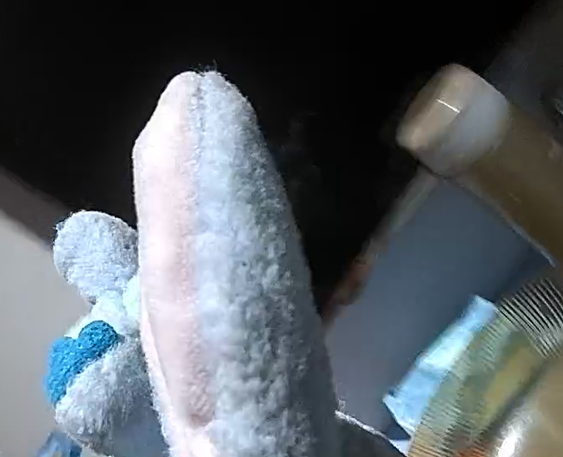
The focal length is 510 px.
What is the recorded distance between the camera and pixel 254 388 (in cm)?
5.5

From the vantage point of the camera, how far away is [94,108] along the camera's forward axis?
0.37 m

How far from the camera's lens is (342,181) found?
1.244 feet

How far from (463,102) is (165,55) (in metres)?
0.21

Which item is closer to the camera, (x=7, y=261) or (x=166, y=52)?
(x=166, y=52)

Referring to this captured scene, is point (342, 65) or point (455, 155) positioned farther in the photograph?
point (342, 65)

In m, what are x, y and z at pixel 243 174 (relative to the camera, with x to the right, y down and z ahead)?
(-0.005, -0.007, 0.064)

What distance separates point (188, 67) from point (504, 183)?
0.23m

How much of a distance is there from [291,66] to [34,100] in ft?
0.66

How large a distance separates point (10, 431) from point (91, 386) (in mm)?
608

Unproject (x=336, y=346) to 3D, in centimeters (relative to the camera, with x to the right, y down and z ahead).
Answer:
(5.7, 12.3, 52.3)

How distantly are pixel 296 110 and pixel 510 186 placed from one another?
0.16 m

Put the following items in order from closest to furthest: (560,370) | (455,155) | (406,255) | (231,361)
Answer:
(231,361) → (455,155) → (560,370) → (406,255)

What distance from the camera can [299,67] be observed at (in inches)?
14.30

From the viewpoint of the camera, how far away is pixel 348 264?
39.2 centimetres

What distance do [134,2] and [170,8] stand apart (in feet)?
0.10

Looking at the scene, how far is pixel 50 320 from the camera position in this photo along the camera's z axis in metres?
0.52

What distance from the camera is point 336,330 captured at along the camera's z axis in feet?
1.70

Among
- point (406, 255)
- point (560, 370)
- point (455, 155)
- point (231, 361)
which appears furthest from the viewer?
point (406, 255)

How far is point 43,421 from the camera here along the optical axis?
1.797 ft

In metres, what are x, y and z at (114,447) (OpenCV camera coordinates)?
(-0.029, 0.036, 0.079)

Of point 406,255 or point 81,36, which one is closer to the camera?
point 81,36

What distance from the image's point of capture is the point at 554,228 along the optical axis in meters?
0.31
